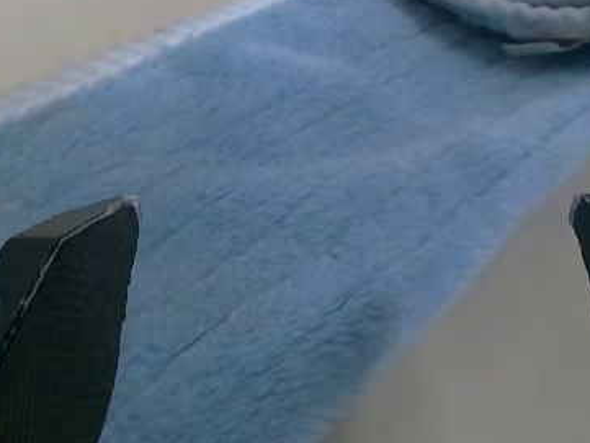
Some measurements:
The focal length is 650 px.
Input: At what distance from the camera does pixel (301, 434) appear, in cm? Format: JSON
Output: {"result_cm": 13.0}
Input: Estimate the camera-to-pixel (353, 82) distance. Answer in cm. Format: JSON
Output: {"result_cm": 20.1}
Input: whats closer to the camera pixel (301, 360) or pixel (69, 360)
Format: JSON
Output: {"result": "pixel (69, 360)"}
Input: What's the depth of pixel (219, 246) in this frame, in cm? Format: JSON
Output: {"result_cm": 15.1}
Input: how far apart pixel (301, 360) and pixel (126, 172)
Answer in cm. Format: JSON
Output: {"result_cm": 6.8}
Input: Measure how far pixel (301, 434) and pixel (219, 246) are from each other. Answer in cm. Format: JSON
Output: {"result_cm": 4.6}
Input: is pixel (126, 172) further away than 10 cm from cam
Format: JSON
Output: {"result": true}
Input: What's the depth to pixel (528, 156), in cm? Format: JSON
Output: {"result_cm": 18.4}
